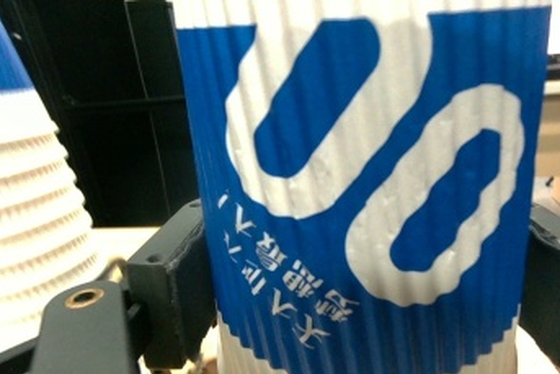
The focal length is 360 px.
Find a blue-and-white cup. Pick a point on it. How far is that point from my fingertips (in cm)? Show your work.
Where the fingertips would meet: pixel (356, 216), depth ≈ 11.2 cm
Blue-and-white cup: pixel (368, 196), depth ≈ 5.1 cm
Forward = object depth - fingertip depth = 5.1 - 11.2 = -6.1 cm
Right of the fingertips ≈ -0.3 cm
Down from the fingertips ≈ -0.6 cm
Total distance = √(forward² + right² + down²) = √((-6.1)² + (-0.3)² + (-0.6)²) = 6.1 cm
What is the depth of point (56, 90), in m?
1.188
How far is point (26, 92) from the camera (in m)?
0.192
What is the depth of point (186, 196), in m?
1.547
